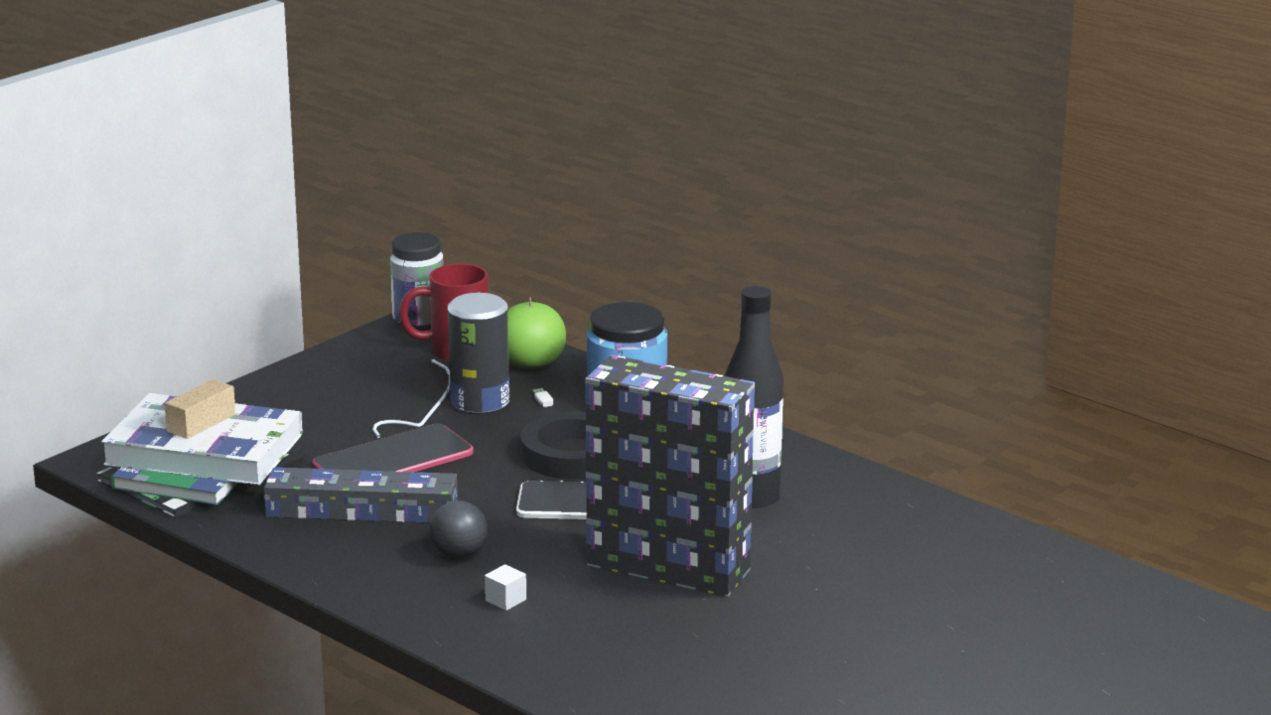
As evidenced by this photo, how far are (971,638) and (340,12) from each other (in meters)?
4.466

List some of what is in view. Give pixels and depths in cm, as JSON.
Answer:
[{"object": "jar", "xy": [413, 273], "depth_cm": 301.8}, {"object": "can", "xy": [479, 353], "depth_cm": 280.9}]

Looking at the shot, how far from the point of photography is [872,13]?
660.2cm

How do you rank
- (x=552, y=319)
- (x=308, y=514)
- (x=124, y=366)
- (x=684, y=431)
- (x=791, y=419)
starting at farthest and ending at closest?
(x=791, y=419)
(x=124, y=366)
(x=552, y=319)
(x=308, y=514)
(x=684, y=431)

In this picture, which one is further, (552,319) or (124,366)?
(124,366)

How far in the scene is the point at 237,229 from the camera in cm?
322.8

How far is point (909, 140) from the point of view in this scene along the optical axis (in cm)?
575.3

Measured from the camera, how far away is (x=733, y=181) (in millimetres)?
5523

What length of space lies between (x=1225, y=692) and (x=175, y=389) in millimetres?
1452

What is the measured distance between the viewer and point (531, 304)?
293.5 centimetres

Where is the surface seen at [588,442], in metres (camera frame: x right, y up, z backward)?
(-0.046, -0.082, -2.482)

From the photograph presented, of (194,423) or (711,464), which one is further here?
(194,423)

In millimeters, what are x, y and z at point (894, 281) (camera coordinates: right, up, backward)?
(508, 149, -5035)

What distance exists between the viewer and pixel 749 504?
249.7 cm

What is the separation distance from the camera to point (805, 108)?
19.498ft

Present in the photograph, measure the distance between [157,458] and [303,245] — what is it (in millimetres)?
2556

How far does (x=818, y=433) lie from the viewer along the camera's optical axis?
4.437 m

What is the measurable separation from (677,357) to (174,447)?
7.003 ft
